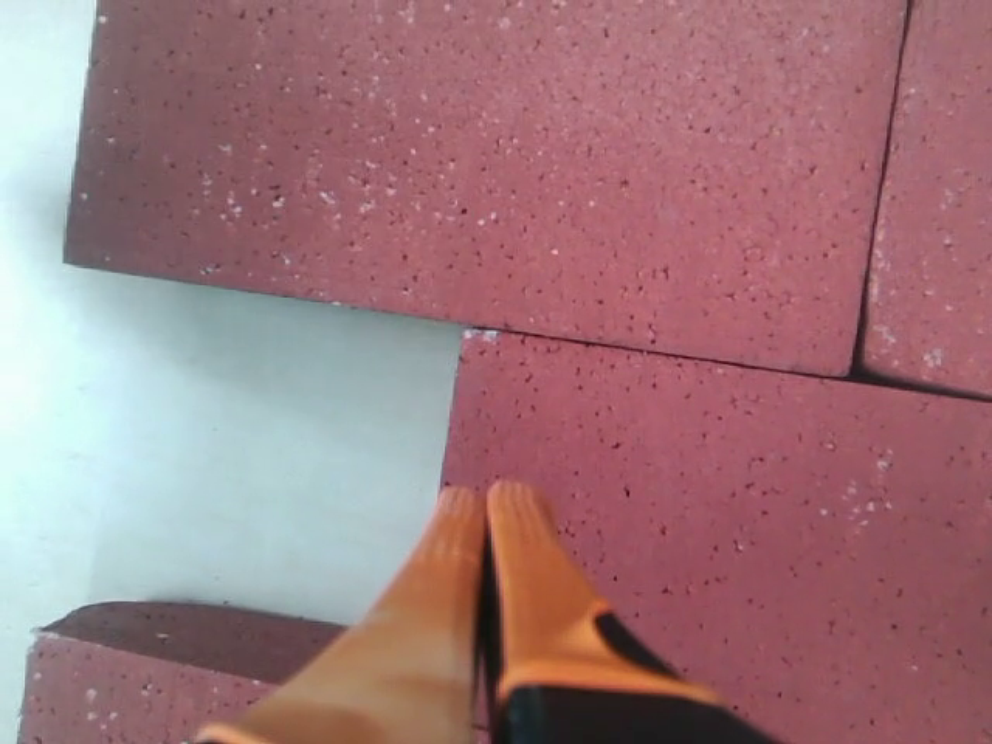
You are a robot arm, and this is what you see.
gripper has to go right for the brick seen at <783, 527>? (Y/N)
Y
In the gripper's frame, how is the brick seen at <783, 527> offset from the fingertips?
right by 8.4cm, down by 5.5cm, forward by 8.4cm
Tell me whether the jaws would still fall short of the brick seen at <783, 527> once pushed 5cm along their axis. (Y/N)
Y
